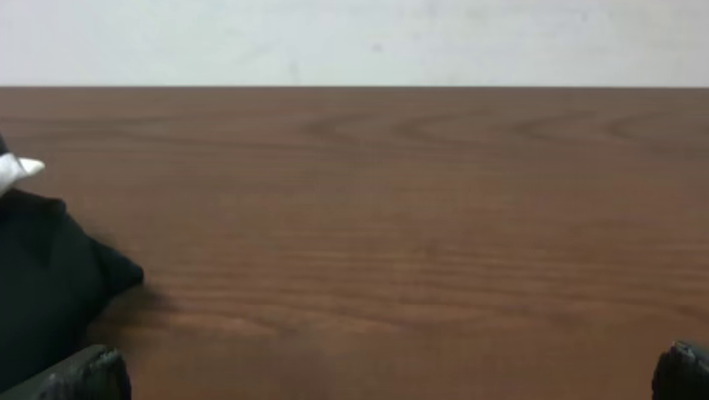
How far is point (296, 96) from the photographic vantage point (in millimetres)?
594

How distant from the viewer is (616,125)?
1.744 ft

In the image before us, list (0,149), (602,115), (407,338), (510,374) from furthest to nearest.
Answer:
(602,115) > (407,338) > (510,374) > (0,149)

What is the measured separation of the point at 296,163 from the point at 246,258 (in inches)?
4.91

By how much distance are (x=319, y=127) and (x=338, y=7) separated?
13.1cm

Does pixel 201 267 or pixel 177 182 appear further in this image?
pixel 177 182

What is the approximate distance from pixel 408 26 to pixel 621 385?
0.41 meters

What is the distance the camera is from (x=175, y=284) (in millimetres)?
361

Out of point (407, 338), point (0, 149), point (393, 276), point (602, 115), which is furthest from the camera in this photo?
point (602, 115)

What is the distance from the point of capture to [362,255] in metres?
0.38

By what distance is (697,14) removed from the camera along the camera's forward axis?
557mm

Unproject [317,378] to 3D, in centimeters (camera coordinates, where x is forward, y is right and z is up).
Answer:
(30.0, -1.9, -9.3)

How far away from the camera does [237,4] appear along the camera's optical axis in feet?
1.86

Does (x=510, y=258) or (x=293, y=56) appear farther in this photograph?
(x=293, y=56)

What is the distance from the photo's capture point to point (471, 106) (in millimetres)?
567

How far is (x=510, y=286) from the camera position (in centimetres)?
35.3

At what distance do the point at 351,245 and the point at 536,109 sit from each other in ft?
0.93

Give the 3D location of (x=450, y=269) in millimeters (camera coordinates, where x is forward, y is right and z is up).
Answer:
(366, 63, -45)

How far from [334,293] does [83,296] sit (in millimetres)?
144

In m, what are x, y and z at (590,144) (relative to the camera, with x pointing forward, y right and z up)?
(0.500, 0.217, 0.051)

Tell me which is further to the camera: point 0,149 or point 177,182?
point 177,182

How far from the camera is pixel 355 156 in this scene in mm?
487

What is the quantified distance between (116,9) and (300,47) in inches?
7.34
